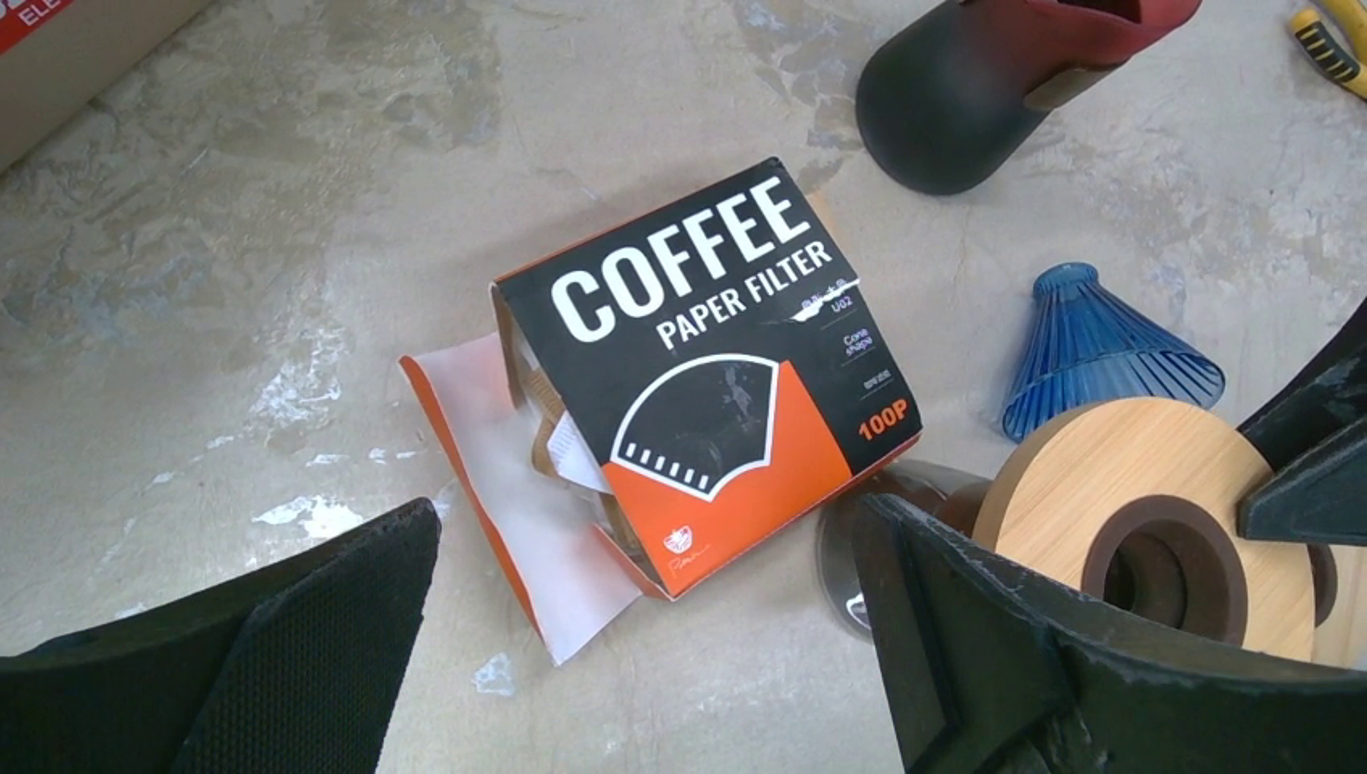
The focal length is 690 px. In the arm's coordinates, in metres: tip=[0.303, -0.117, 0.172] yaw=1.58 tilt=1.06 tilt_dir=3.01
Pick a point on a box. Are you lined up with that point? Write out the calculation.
Box: pixel (705, 402)
Going straight down, the gripper lands at: (583, 519)
Offset right in the image: about 0.039 m
Offset up in the image: about 0.044 m
Image right, in the arm's axes = (cos(yaw), sin(yaw)) = (cos(1.58), sin(1.58)) = (-0.009, 1.000)
Image up, in the arm's axes = (-sin(yaw), cos(yaw)) = (-1.000, -0.009)
Move = offset right * image right + offset up * image up = 0.039 * (-0.009, 1.000) + 0.044 * (-1.000, -0.009) = (-0.044, 0.039) m
Target = tip + move = (0.303, -0.117) + (-0.044, 0.039) = (0.259, -0.078) m
Length of the move = sqrt((-0.044)^2 + 0.039^2) = 0.059 m
Lined up (within 0.02 m)? 0.059 >= 0.02, so no
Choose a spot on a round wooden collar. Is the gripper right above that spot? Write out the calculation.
Round wooden collar: pixel (1117, 491)
Going straight down, the gripper lands at: (583, 519)
Offset right in the image: about 0.141 m
Offset up in the image: about 0.007 m
Image right, in the arm's axes = (cos(yaw), sin(yaw)) = (cos(1.58), sin(1.58)) = (-0.009, 1.000)
Image up, in the arm's axes = (-sin(yaw), cos(yaw)) = (-1.000, -0.009)
Move = offset right * image right + offset up * image up = 0.141 * (-0.009, 1.000) + 0.007 * (-1.000, -0.009) = (-0.008, 0.141) m
Target = tip + move = (0.303, -0.117) + (-0.008, 0.141) = (0.295, 0.024) m
Length of the move = sqrt((-0.008)^2 + 0.141^2) = 0.141 m
Lined up (within 0.02 m)? 0.141 >= 0.02, so no
